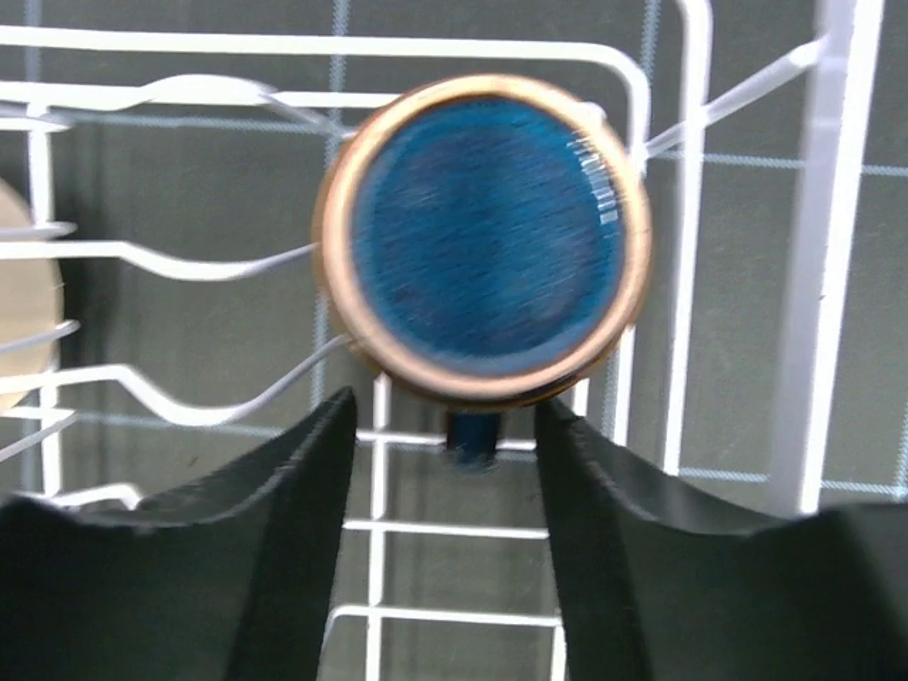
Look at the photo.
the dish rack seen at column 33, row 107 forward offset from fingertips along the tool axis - 106 mm
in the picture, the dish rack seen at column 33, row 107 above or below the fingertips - above
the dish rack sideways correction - 148 mm left
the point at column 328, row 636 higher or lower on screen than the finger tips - lower
